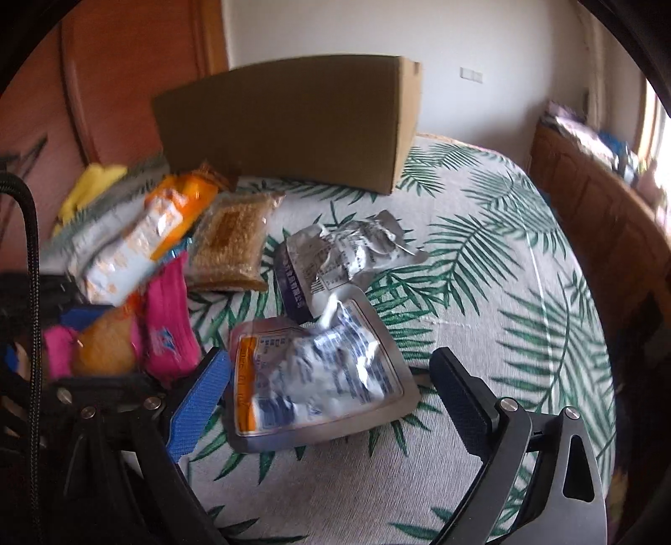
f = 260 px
(1) What is the depth value of the spot at (299, 201)?
a. 7.7in b. 4.2in
Solution: a
(2) Kindly provide the distance between the silver foil packet near (323, 377) and the spot at (314, 451).
Solution: 1.2in
(3) Give the depth of the spot at (243, 444) relative to the camera.
a. 3.2in b. 5.0in c. 2.0in
Solution: a
